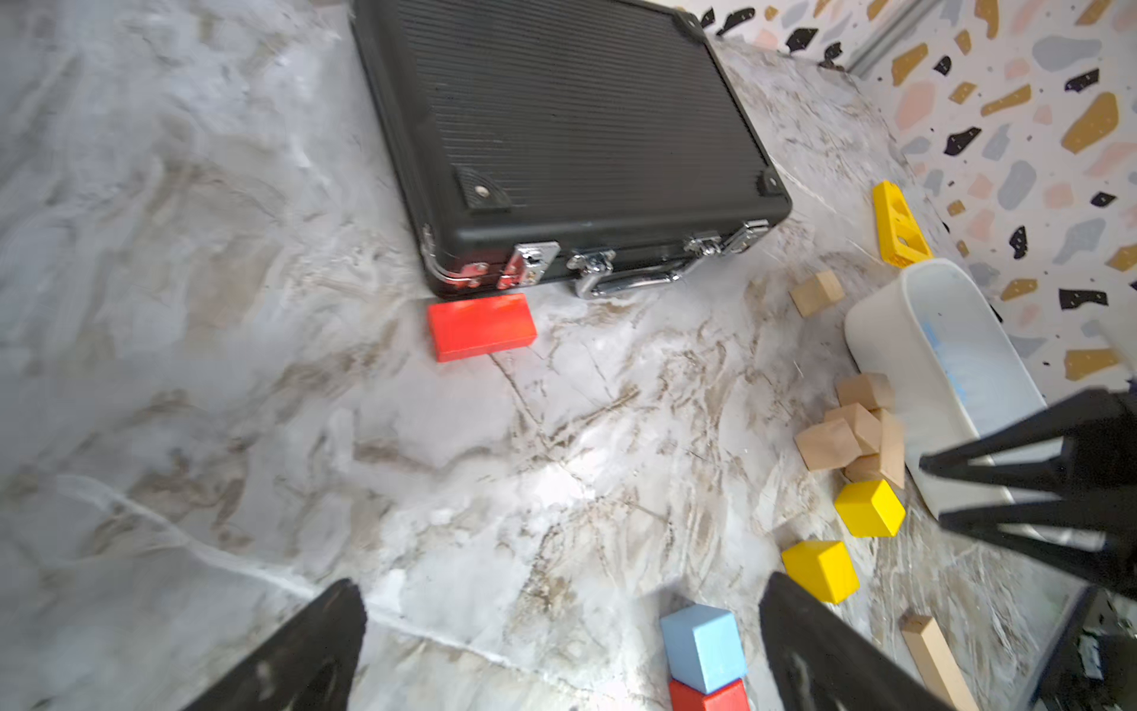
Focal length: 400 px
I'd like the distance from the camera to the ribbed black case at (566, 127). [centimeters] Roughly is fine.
Close to 25 centimeters.
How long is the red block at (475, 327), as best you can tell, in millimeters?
60 millimeters, roughly.
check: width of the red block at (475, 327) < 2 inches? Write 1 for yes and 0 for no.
1
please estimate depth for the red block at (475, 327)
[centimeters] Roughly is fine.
About 23 centimeters from the camera.
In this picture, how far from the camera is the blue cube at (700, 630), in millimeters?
The blue cube at (700, 630) sits about 213 millimeters away.
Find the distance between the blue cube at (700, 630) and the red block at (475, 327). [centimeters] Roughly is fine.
My estimate is 20 centimeters.
